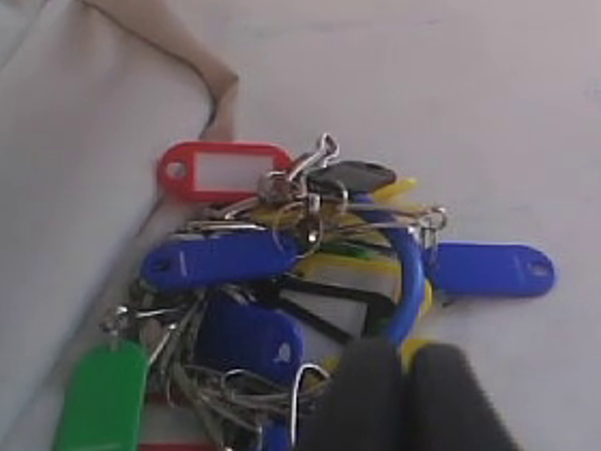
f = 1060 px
Distance of the key tags at column 269, row 295 from the lens? Answer in millimeters. Number only.
Answer: 348
Could you estimate how far the surface at column 404, row 327 is from the camera? Answer in millimeters. Number only.
Answer: 330
Identify whichever of the surface at column 552, row 211 and the surface at column 271, row 415 lies farther from the camera.
Answer: surface at column 552, row 211
